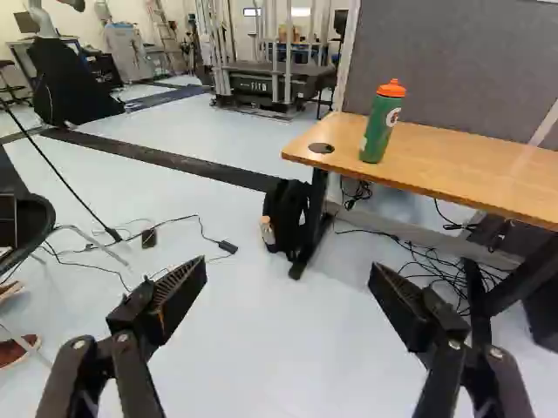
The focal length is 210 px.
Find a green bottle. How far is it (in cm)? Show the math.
Position in the image: (381, 123)
Edge pixels: (370, 117), (394, 125)
Apparent size = √((394 − 370)² + (125 − 117)²) = 25 px
Physical size ≈ 6.9 cm
Depth = focal length × physical size ÷ apparent size = 210 × 6.9 ÷ 25 = 58.0 cm
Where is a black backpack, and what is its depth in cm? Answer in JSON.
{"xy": [284, 216], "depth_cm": 107.1}
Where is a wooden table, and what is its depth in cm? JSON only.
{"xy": [471, 161], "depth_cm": 68.6}
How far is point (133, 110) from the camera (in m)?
3.343
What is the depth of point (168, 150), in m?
2.229
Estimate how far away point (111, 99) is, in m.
2.966
